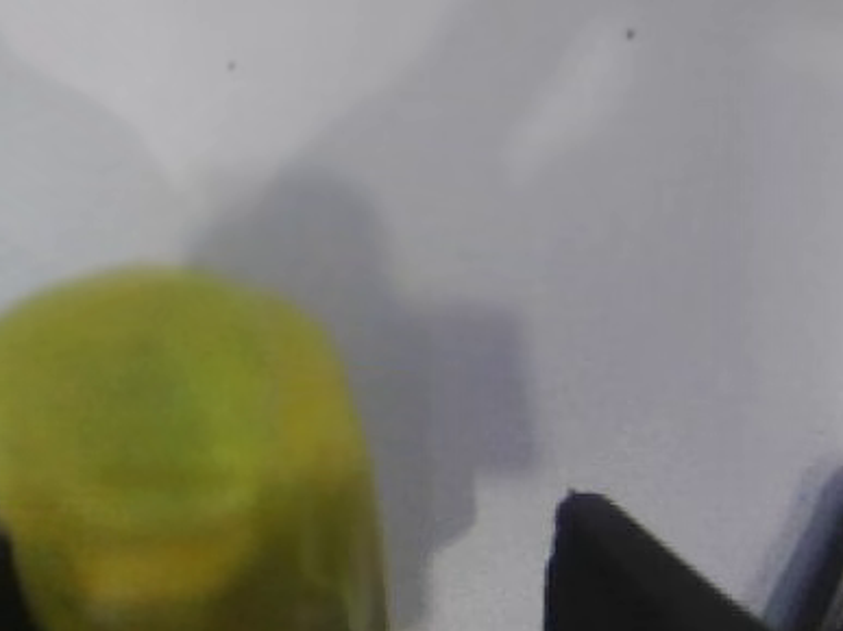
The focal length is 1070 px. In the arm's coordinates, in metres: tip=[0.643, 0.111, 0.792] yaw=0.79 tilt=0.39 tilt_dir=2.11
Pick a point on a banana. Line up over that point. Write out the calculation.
Banana: pixel (192, 545)
Spot straight below the gripper: (299, 572)
Offset right in the image ~ -0.013 m
Offset up in the image ~ 0.007 m
Image right, in the arm's axes = (cos(yaw), sin(yaw)) = (cos(0.79), sin(0.79)) = (0.704, 0.710)
Image up, in the arm's axes = (-sin(yaw), cos(yaw)) = (-0.710, 0.704)
Move = offset right * image right + offset up * image up = -0.013 * (0.704, 0.710) + 0.007 * (-0.710, 0.704) = (-0.014, -0.004) m
New position = tip + move = (0.643, 0.111) + (-0.014, -0.004) = (0.629, 0.107) m
Length of the move = sqrt((-0.014)**2 + (-0.004)**2) = 0.015 m
Lined up already (within 0.02 m)? 0.015 < 0.02, so yes
